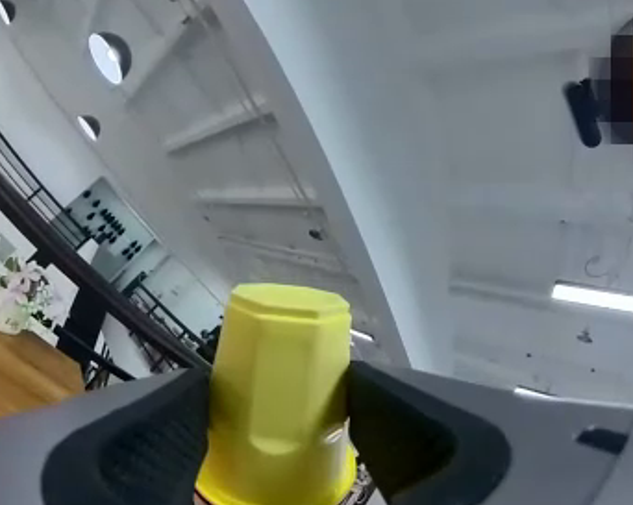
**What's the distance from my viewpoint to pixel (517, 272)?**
About 3.131 m.

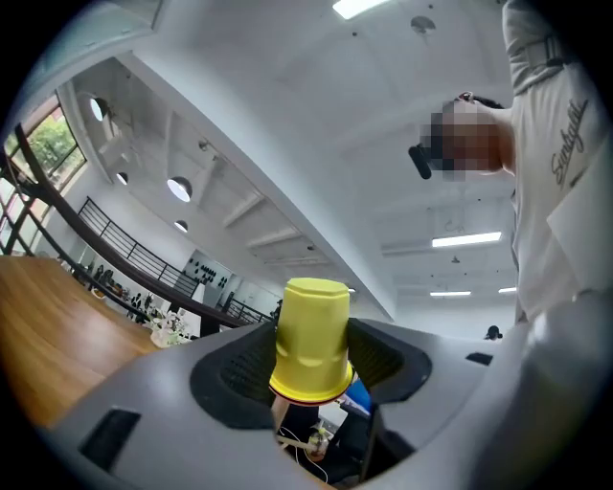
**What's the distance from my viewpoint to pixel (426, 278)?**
About 3.877 m.

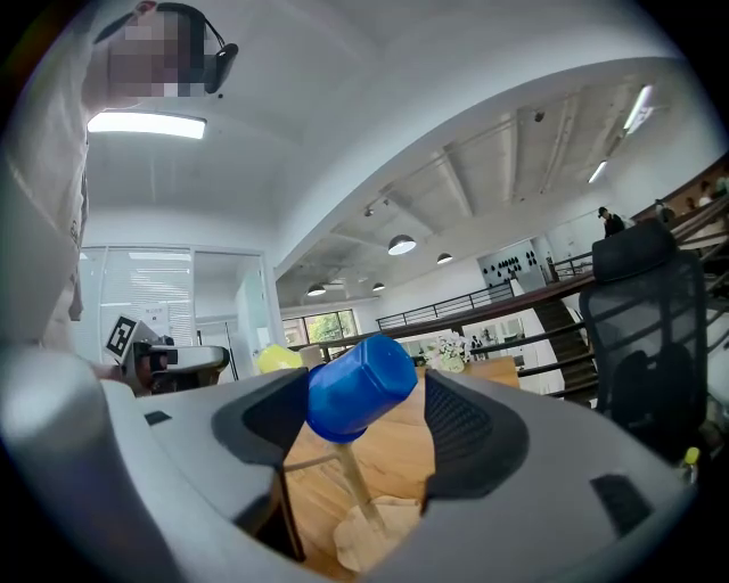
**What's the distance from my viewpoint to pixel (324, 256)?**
About 5.842 m.

